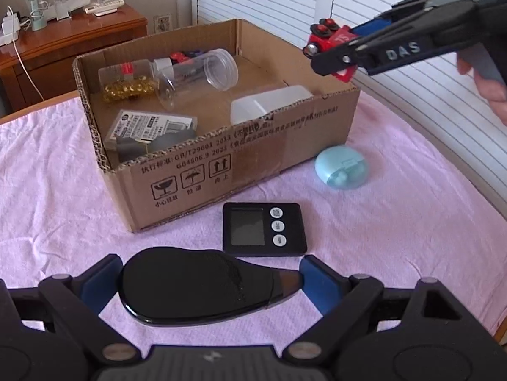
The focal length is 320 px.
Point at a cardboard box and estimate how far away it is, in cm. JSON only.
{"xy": [160, 187], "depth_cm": 23.8}
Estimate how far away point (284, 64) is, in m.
0.38
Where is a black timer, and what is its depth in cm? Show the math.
Location: (254, 229)
Edges: (223, 229), (304, 229)
Size in pixels = 304 - 223 = 81 px
Physical size ≈ 6.8 cm
Distance = focal length * physical size / size in pixels = 320 * 6.8 / 81 = 26.9 cm
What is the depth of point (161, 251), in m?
0.15
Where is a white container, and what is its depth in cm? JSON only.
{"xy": [254, 106], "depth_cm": 29.2}
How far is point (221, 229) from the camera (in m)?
0.27
